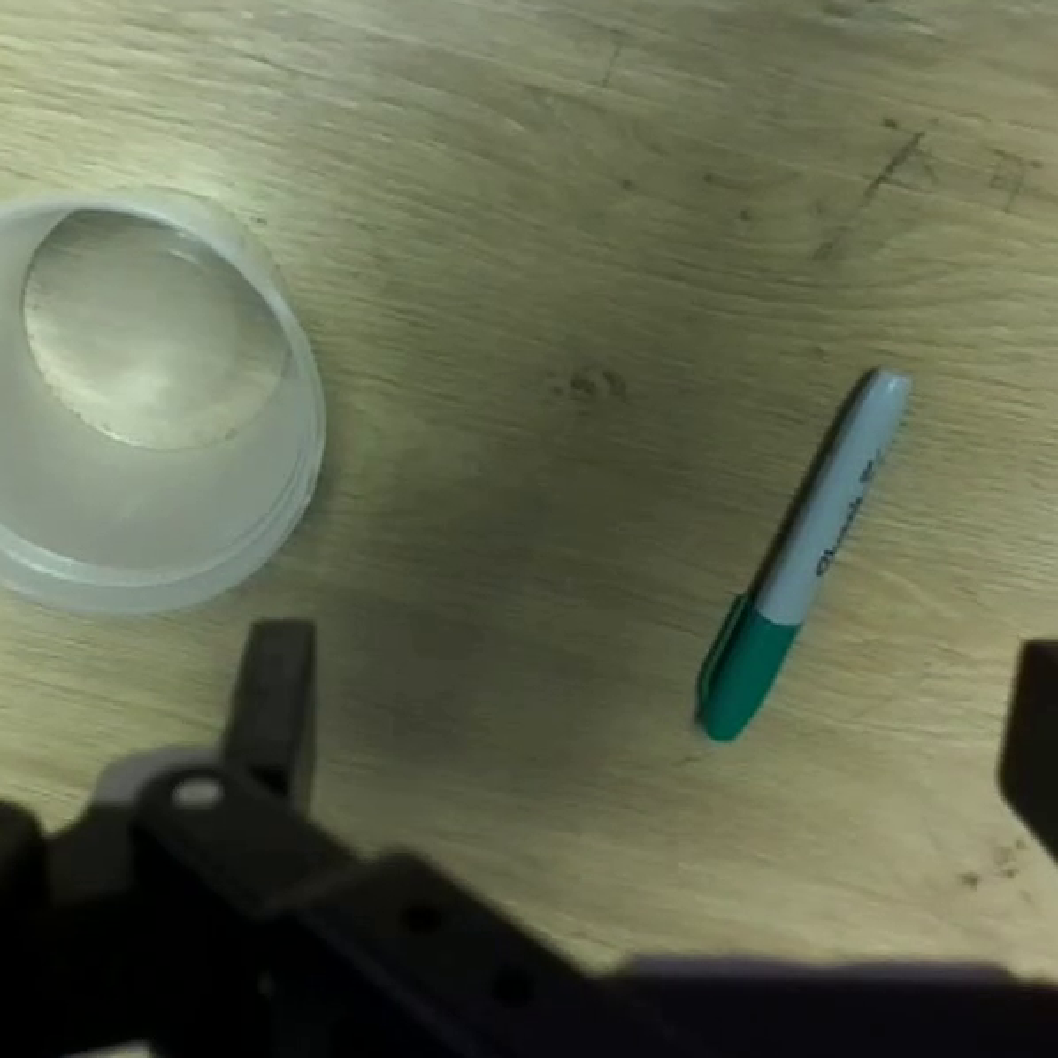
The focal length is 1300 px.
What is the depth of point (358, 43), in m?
0.37
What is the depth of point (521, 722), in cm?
47.4
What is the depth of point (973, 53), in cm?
36.3
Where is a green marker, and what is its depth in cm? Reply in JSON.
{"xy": [805, 552], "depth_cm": 41.3}
